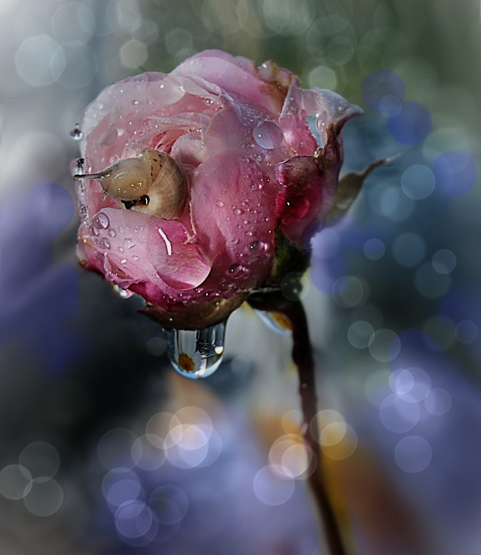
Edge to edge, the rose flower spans 38mm.
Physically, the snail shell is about 14mm in length.
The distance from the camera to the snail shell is 96mm.
